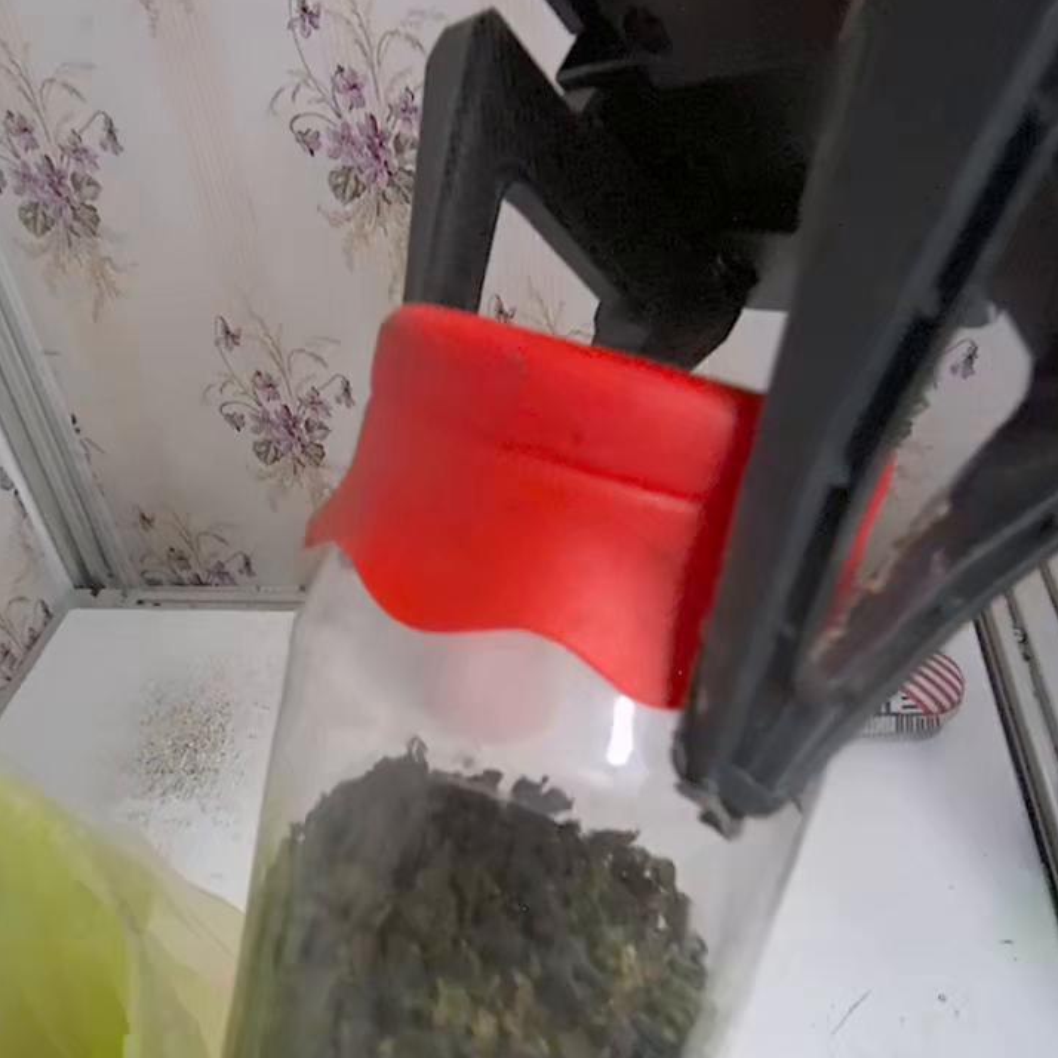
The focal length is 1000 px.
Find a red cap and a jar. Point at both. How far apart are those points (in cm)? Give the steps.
Red cap: at (535, 495), depth ≈ 10.5 cm
Jar: at (506, 922), depth ≈ 11.4 cm
Offset across the image ≈ 4.4 cm
Depth offset = 11.4 - 10.5 = 0.9 cm
Total distance = sqrt(offset across the image^2 + depth offset^2) = sqrt(4.4^2 + 0.9^2) = 4.5 cm
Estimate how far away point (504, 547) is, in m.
0.106
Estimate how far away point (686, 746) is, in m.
0.101
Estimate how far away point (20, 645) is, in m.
0.841
